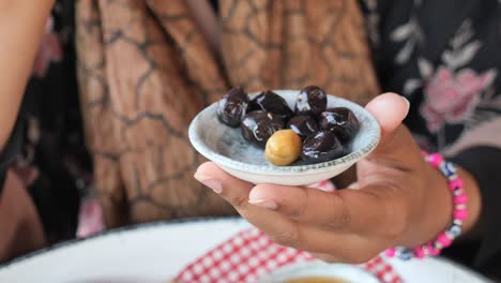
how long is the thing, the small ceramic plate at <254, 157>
9 cm.
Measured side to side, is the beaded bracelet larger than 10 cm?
No.
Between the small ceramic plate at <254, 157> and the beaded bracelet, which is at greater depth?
The beaded bracelet.
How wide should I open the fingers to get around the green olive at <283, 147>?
2 cm.
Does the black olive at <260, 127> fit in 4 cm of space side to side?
Yes.
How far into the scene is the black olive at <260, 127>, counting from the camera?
41 cm.
